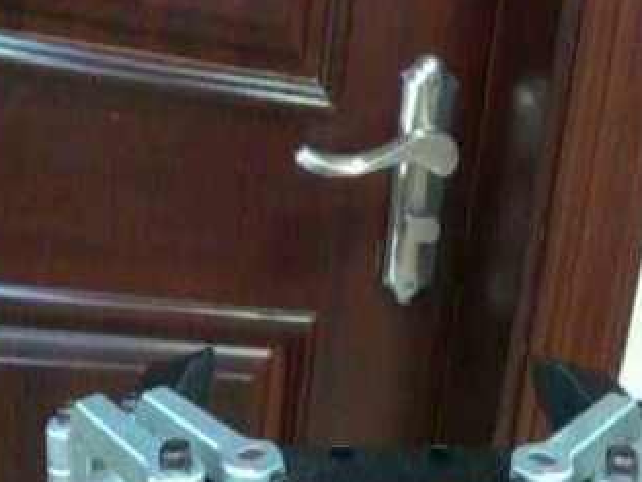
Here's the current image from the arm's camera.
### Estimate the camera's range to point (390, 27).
48.6 cm.

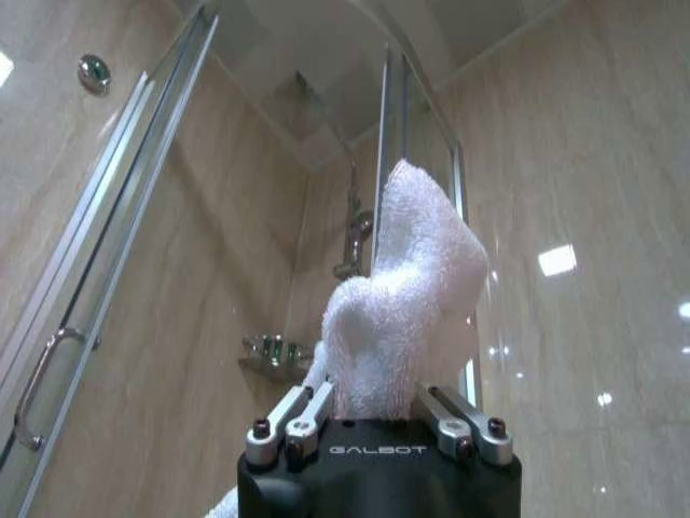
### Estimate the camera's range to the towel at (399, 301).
18.6 cm.

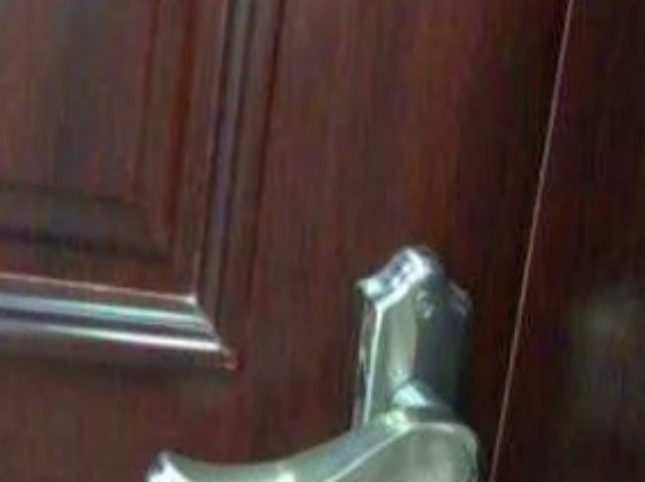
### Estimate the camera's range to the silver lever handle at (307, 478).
24.5 cm.

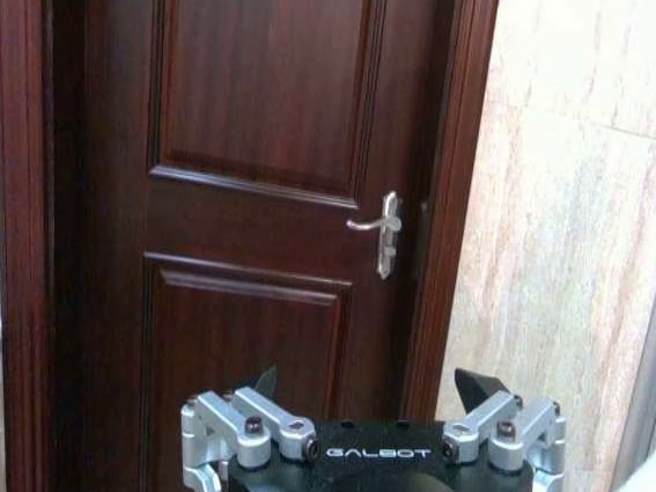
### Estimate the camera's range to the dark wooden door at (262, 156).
78.4 cm.

